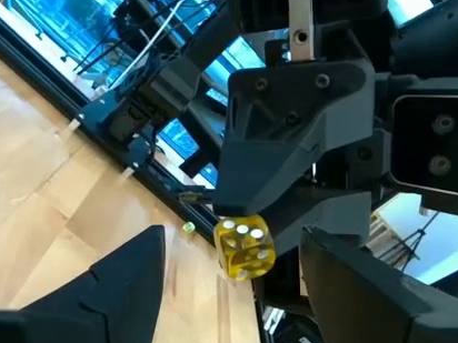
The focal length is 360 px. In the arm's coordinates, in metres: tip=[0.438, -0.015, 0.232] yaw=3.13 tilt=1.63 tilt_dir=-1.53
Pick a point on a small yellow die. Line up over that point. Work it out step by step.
Small yellow die: at (242, 248)
Spot straight below the gripper: (230, 241)
Error right in the picture ≈ 0.002 m
Error up in the picture ≈ -0.006 m
Picture right, in the arm's axes = (cos(yaw), sin(yaw)) = (cos(3.13), sin(3.13)) = (-1.000, 0.012)
Picture up, in the arm's axes = (-sin(yaw), cos(yaw)) = (-0.012, -1.000)
Move = error right × picture right + error up × picture up = 0.002 × (-1.000, 0.012) + (-0.006) × (-0.012, -1.000) = (-0.002, 0.006) m
New position = tip + move = (0.438, -0.015) + (-0.002, 0.006) = (0.436, -0.009) m
Distance to move = √((-0.002)² + 0.006²) = 0.006 m
Lined up before moving (within 0.02 m)? 0.006 < 0.02, so yes
